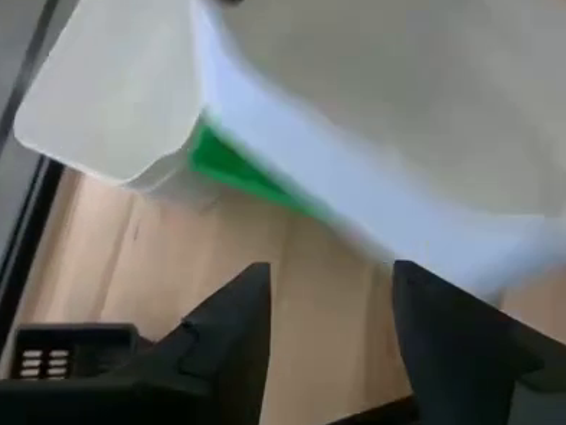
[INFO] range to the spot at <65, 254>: 43.9 centimeters
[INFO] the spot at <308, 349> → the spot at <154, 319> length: 13.5 centimeters
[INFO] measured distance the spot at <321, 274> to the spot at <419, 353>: 26.1 centimeters
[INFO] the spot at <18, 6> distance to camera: 203.6 centimeters
